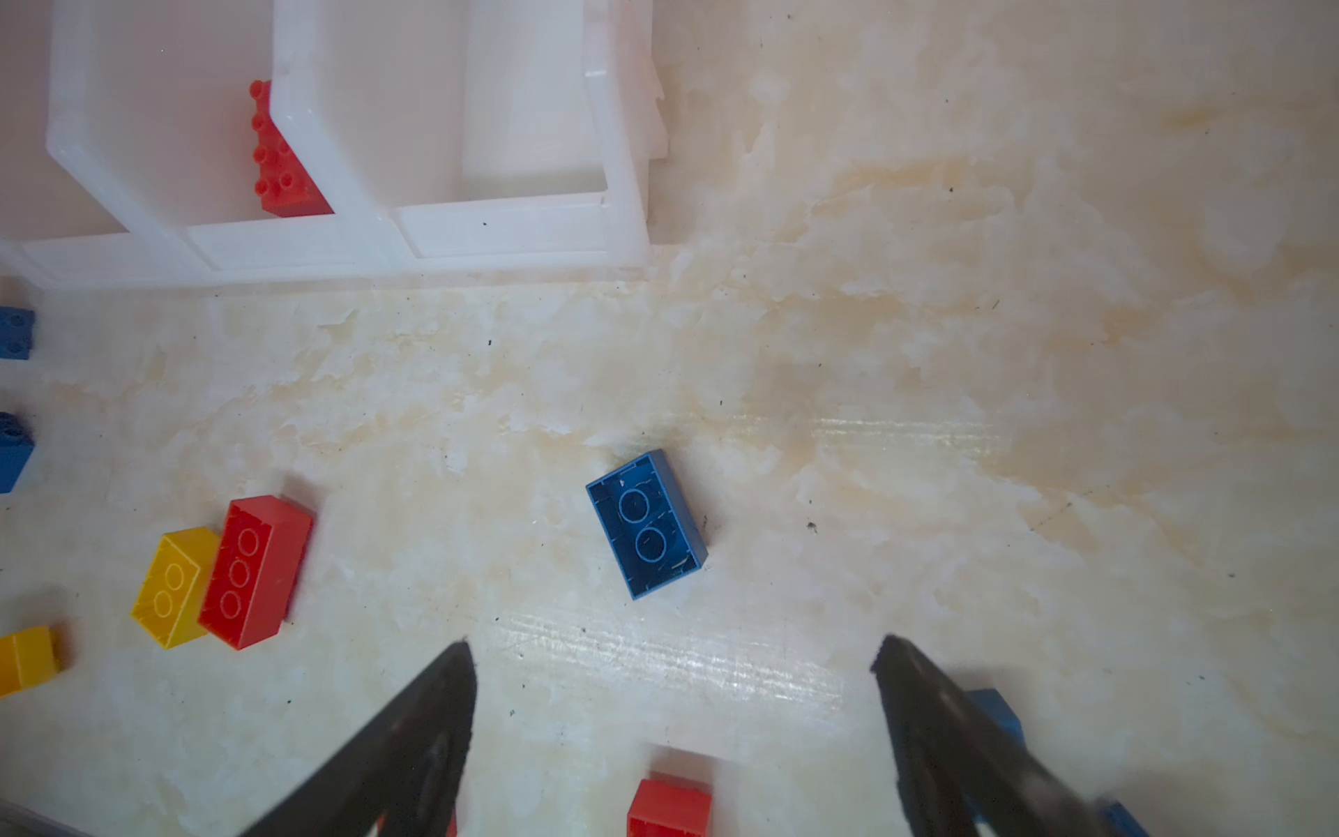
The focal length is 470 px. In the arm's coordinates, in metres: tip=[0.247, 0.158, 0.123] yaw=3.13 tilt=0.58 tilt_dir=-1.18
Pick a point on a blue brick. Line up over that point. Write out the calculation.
Blue brick: at (639, 501)
Going straight down, the gripper lands at: (733, 540)
Gap right in the picture: about -0.038 m
Gap up in the picture: about 0.017 m
Picture right, in the arm's axes = (cos(yaw), sin(yaw)) = (cos(3.13), sin(3.13)) = (-1.000, 0.012)
Picture up, in the arm's axes = (-sin(yaw), cos(yaw)) = (-0.012, -1.000)
Move = gap right * picture right + gap up * picture up = -0.038 * (-1.000, 0.012) + 0.017 * (-0.012, -1.000) = (0.038, -0.017) m
New position = tip + move = (0.247, 0.158) + (0.038, -0.017) = (0.285, 0.141) m
Length of the move = sqrt(0.038^2 + (-0.017)^2) = 0.042 m
Lined up before moving (within 0.02 m)? 0.042 >= 0.02, so no
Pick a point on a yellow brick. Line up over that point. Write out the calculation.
Yellow brick: at (169, 600)
Going straight down, the gripper lands at: (733, 540)
Gap right in the picture: about -0.300 m
Gap up in the picture: about -0.040 m
Picture right, in the arm's axes = (cos(yaw), sin(yaw)) = (cos(3.13), sin(3.13)) = (-1.000, 0.012)
Picture up, in the arm's axes = (-sin(yaw), cos(yaw)) = (-0.012, -1.000)
Move = gap right * picture right + gap up * picture up = -0.300 * (-1.000, 0.012) + (-0.040) * (-0.012, -1.000) = (0.300, 0.036) m
New position = tip + move = (0.247, 0.158) + (0.300, 0.036) = (0.547, 0.194) m
Length of the move = sqrt(0.300^2 + 0.036^2) = 0.302 m
Lined up before moving (within 0.02 m)? 0.302 >= 0.02, so no
